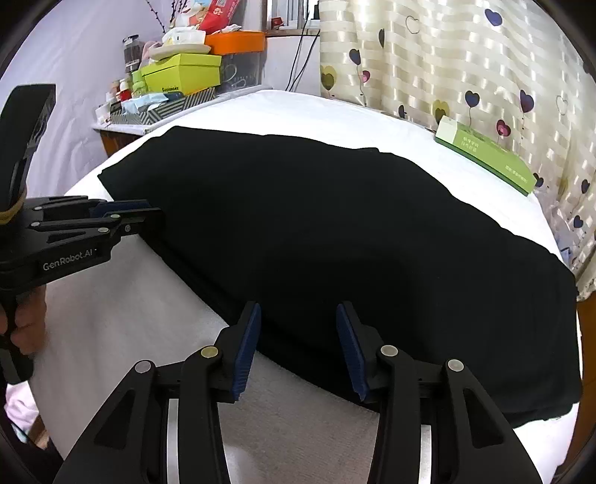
(1) The spot at [381, 95] nearer to the lens than the spot at [141, 122]? (yes/no)
Solution: no
(2) The spot at [274, 364] nearer to the lens than the spot at [459, 203]? (yes/no)
Solution: yes
(3) The spot at [230, 192] nearer to the lens than the spot at [378, 420]? (yes/no)
Solution: no
(4) Guess how far the spot at [393, 369] is from the lens. Report lengths in centimetres. Roughly is fine.
Solution: 6
(5) distance from the spot at [274, 364] to the spot at [141, 122] in centimetres? Roughly is fine.
Solution: 60
(6) How distant is the spot at [378, 420] from the spot at [381, 95] in centimetres? Roughly is fine.
Solution: 65
